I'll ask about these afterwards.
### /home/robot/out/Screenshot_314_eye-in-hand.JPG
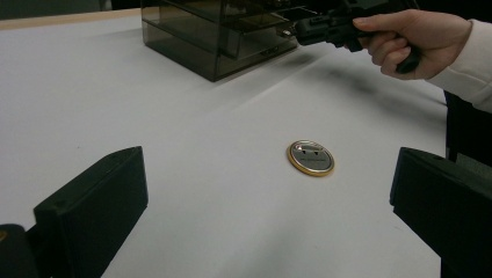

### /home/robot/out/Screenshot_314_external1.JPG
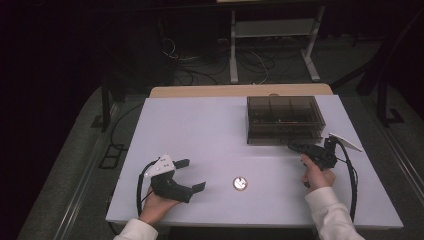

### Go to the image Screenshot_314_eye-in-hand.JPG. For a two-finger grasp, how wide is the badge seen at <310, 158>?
I'd put it at 4 centimeters.

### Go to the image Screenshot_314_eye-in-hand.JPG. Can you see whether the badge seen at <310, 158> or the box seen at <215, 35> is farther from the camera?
The box is more distant.

